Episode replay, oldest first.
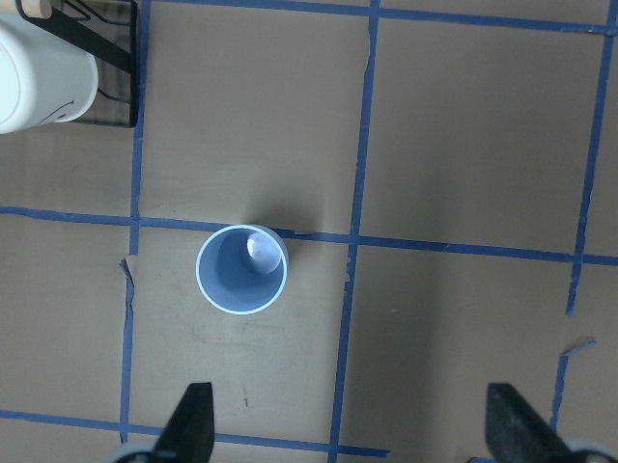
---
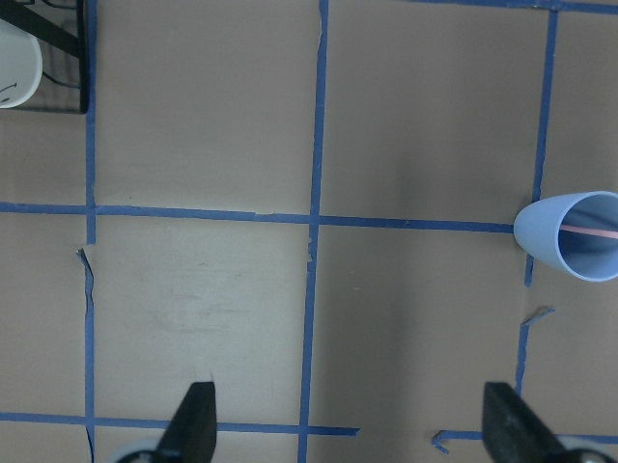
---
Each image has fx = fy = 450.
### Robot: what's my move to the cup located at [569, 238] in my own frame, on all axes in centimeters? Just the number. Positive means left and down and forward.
[-26.2, -1.6, 32.4]

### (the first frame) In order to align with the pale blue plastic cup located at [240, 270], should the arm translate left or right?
left

